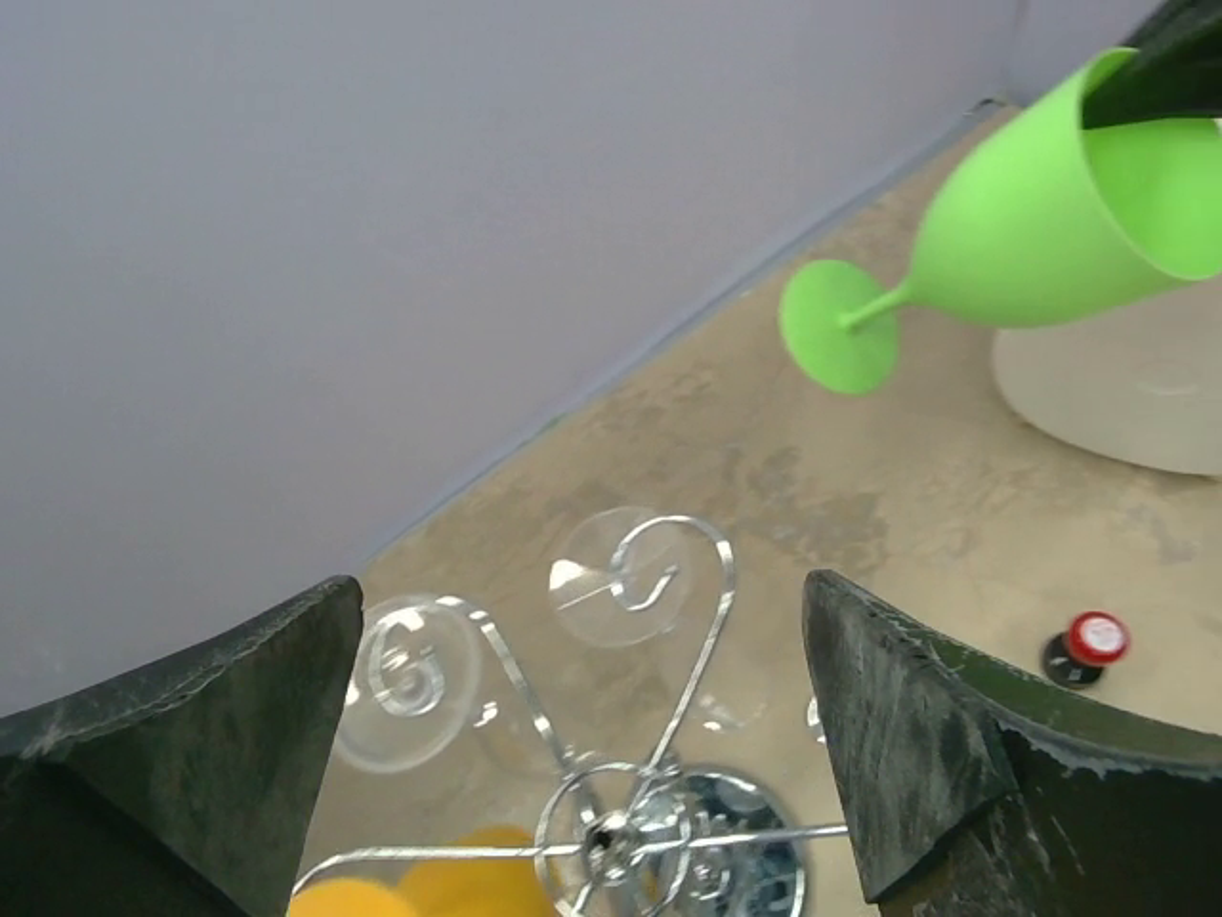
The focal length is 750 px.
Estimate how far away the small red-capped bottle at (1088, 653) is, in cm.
47.7
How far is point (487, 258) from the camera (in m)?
0.623
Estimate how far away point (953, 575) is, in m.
0.610
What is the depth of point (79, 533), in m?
0.558
